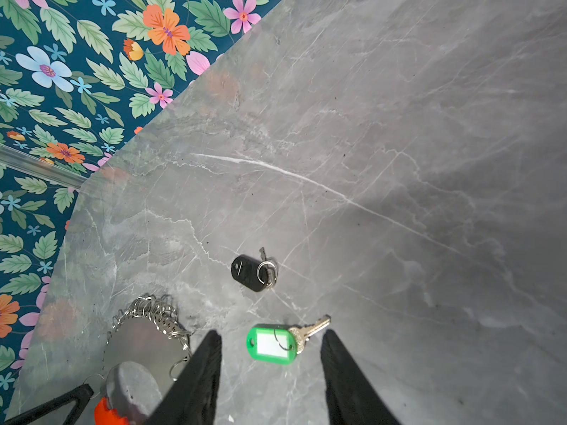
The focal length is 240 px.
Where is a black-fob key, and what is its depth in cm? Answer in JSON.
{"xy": [244, 266], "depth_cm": 22.9}
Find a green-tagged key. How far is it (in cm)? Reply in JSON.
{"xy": [275, 346], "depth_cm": 18.3}
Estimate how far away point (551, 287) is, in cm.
11.3
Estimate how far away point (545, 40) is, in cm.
14.6
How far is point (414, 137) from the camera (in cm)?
17.5
